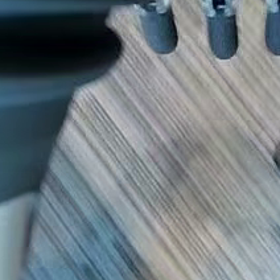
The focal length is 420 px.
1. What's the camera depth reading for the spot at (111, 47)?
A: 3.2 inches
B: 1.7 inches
A
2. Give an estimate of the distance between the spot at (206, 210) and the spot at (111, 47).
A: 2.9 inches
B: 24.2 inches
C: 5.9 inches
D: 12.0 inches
B
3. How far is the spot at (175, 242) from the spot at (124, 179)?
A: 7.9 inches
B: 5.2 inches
B
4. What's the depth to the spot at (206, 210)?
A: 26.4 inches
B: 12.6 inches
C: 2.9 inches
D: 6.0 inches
A
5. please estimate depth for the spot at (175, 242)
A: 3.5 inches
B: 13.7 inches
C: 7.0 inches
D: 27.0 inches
D
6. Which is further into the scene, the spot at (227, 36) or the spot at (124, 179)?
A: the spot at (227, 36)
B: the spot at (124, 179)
B
